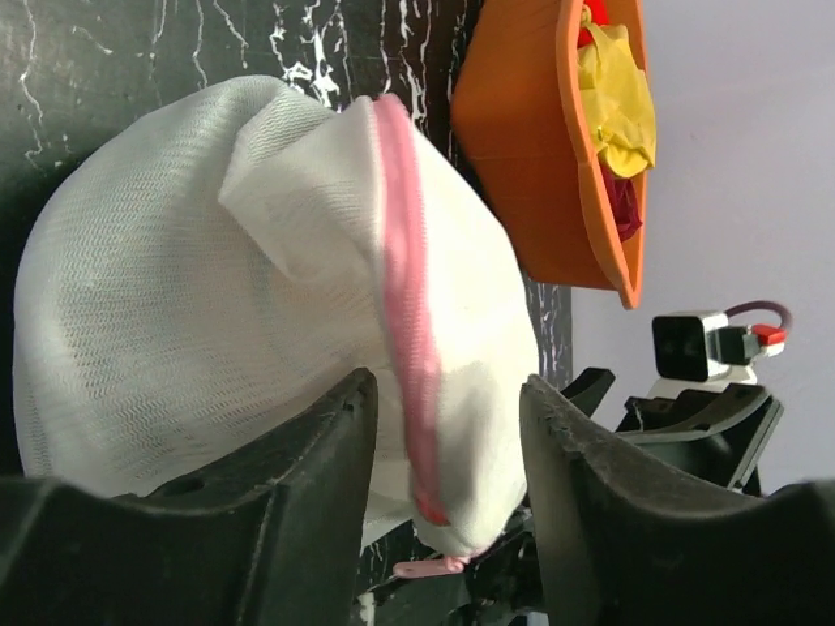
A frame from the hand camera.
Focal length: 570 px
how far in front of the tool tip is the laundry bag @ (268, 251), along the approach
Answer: roughly 17 millimeters
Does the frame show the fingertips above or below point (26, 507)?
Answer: above
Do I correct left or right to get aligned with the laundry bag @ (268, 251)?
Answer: left
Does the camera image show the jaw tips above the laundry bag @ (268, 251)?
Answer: no
